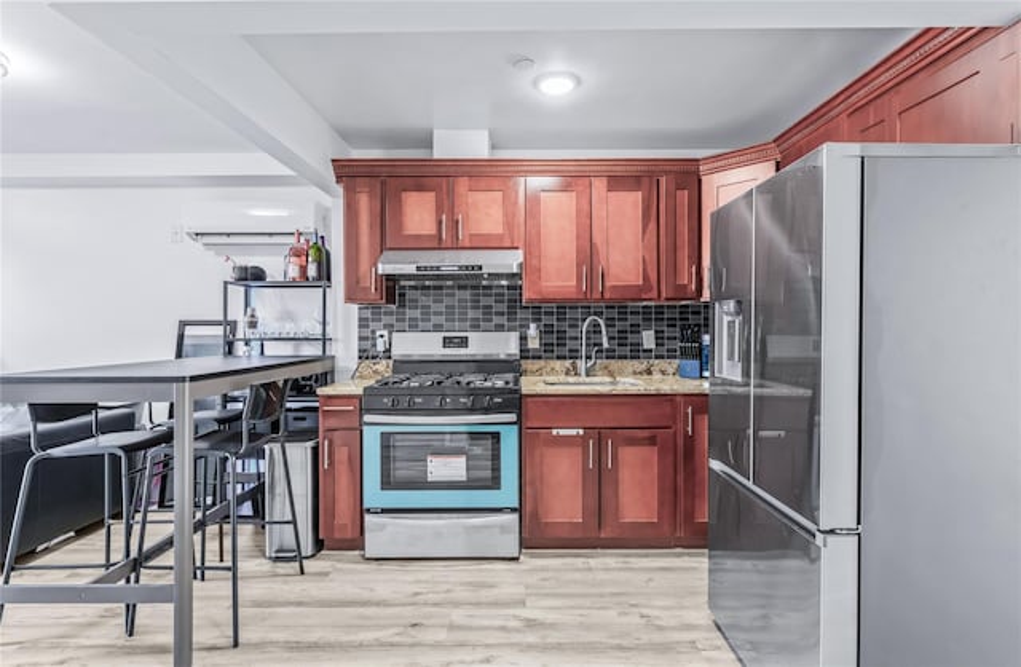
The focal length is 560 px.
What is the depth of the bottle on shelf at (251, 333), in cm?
382.9
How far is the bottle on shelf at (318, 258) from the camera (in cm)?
364.6
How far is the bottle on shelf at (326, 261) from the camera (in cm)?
374.2
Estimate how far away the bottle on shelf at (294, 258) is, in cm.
363.9
